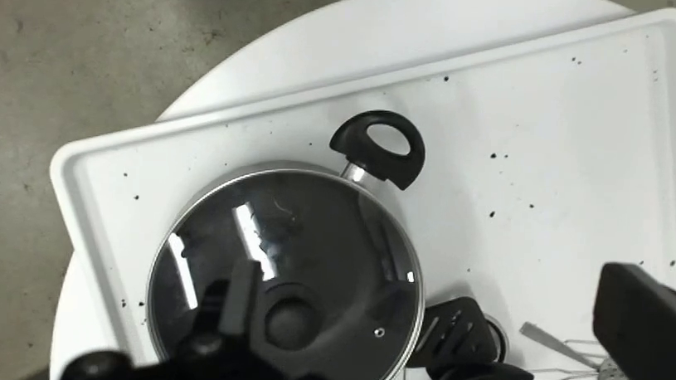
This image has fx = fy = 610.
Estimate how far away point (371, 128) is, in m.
0.613
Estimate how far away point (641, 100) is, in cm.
64.8
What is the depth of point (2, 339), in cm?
151.4
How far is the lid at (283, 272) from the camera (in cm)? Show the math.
Physical size ≈ 25.2 cm
Endpoints: (163, 245), (421, 304)
Size in pixels = √((421 − 163)² + (304 − 245)²) = 265 px
Depth = focal length × physical size ÷ size in pixels = 610 × 25.2 ÷ 265 = 58.0 cm
